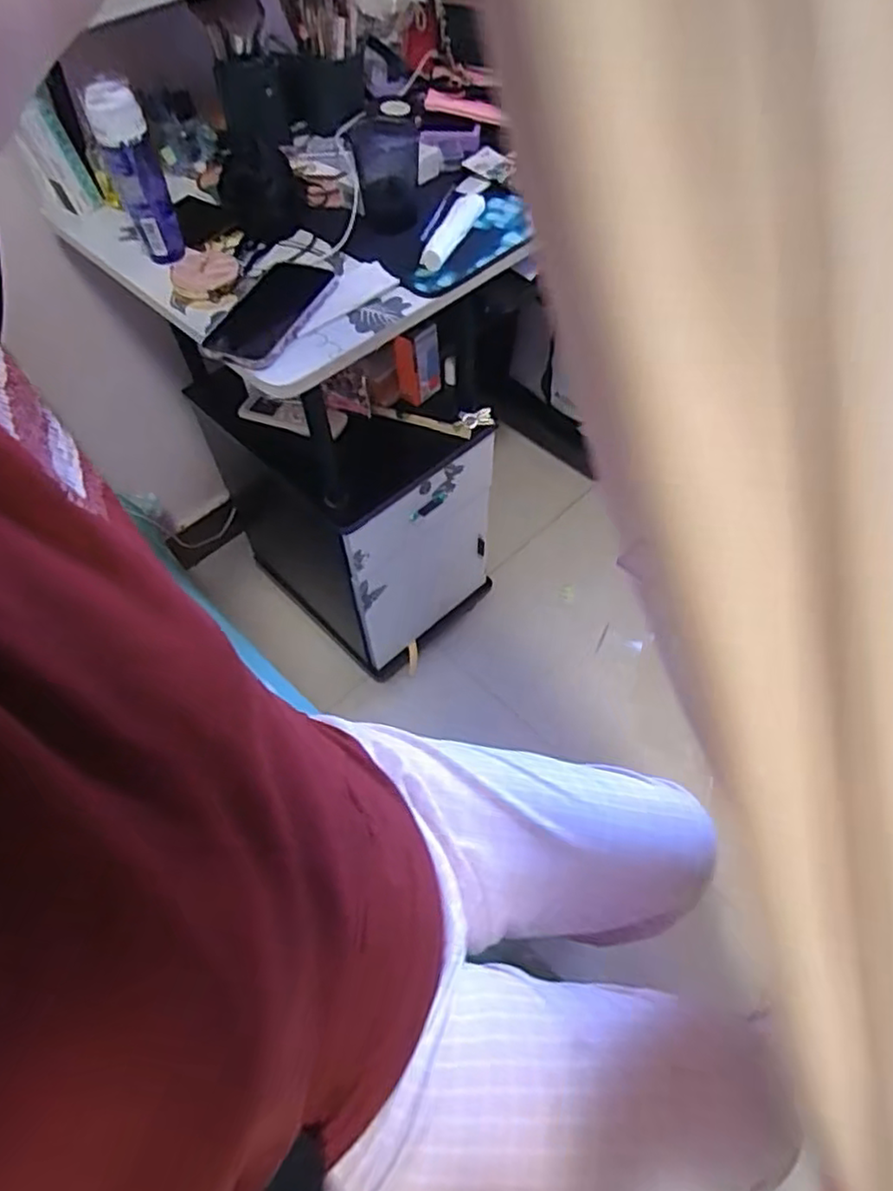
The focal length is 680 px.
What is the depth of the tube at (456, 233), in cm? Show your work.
Endpoints: (480, 193), (424, 272)
Real size ≈ 10.8 cm
Size in pixels = √((480 - 424)² + (272 - 193)²) = 97 px
Distance = focal length × real size / size in pixels = 680 × 10.8 / 97 = 75.7 cm
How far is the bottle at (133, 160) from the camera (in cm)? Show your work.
Endpoints: (99, 78), (174, 263)
Real size ≈ 20.8 cm
Size in pixels = √((174 - 99)² + (263 - 78)²) = 200 px
Distance = focal length × real size / size in pixels = 680 × 20.8 / 200 = 70.7 cm
